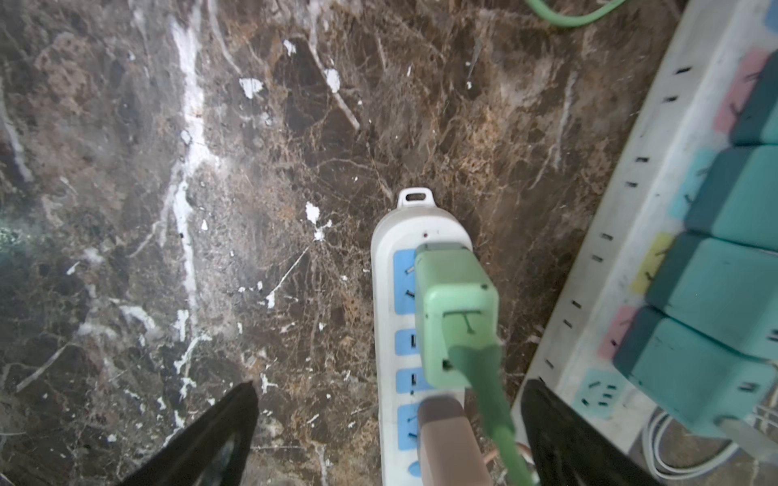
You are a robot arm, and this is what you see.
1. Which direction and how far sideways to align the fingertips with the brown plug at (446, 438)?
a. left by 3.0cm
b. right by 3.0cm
b
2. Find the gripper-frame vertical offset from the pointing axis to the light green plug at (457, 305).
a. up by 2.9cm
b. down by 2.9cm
a
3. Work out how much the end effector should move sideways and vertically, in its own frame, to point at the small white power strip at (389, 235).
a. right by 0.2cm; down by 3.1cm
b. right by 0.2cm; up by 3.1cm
b
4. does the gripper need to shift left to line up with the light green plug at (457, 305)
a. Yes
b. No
b
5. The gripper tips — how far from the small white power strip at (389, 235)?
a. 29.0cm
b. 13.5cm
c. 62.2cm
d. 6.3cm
d
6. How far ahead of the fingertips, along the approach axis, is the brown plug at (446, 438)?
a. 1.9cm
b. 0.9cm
a
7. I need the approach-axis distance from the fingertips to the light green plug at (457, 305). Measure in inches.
0.4in
